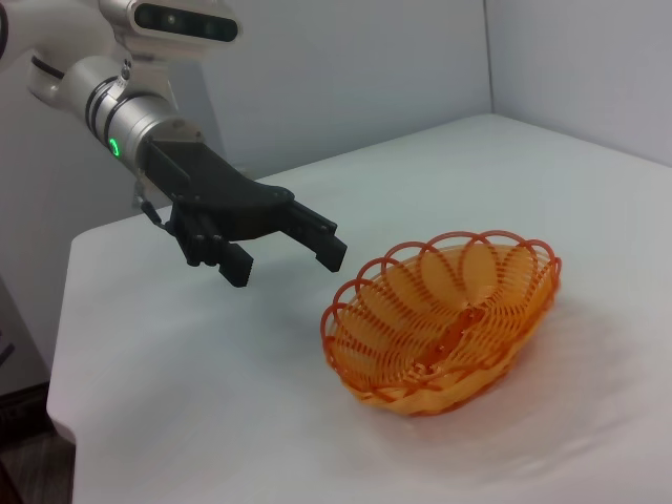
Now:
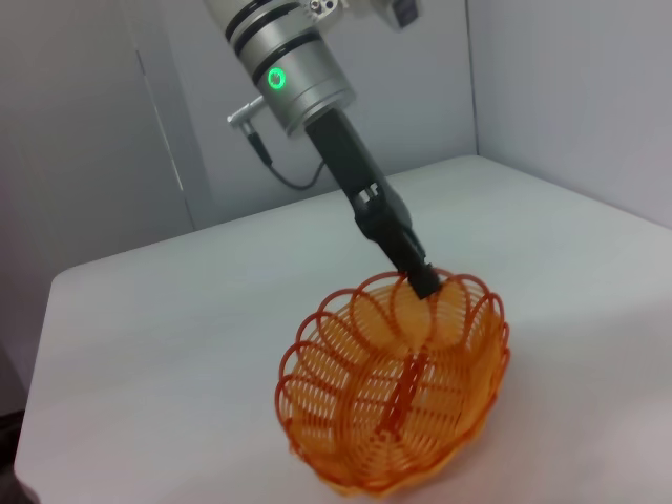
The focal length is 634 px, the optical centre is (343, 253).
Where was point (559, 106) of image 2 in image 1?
[579, 58]
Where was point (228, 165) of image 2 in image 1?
[244, 127]
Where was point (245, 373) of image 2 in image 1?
[271, 318]
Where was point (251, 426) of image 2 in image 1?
[281, 365]
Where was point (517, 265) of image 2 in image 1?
[539, 213]
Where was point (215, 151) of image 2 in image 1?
[231, 113]
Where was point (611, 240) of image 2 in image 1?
[634, 188]
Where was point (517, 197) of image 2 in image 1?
[536, 153]
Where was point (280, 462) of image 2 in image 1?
[312, 395]
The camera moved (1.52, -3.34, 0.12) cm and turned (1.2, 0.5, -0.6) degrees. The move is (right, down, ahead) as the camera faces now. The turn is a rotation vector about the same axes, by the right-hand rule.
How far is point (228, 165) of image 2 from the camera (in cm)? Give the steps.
In image 1: (244, 127)
Lens distortion: small
With the camera's turn undone = (244, 127) rotated by (-1.2, -0.5, 0.6) degrees = (240, 140)
Disparity in y = 140 − 165 = -25 px
Pixels from centre = 140 − 253 = -113 px
Depth = (focal length × move down − pixels from centre × move ahead) / disparity = (634 × (-3.34) − (-113) × 0.12) / (-25) = (-2117.56 − (-13.56)) / (-25) = -2104 / (-25) = 84.2 cm
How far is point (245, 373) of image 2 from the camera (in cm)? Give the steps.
In image 1: (271, 318)
Lens distortion: small
With the camera's turn undone = (271, 318) rotated by (-1.2, -0.5, 0.6) degrees = (264, 331)
Disparity in y = 331 − 373 = -42 px
Pixels from centre = 331 − 253 = 78 px
Depth = (focal length × move down − pixels from centre × move ahead) / disparity = (634 × (-3.34) − 78 × 0.12) / (-42) = (-2117.56 − 9.36) / (-42) = -2126.92 / (-42) = 50.6 cm
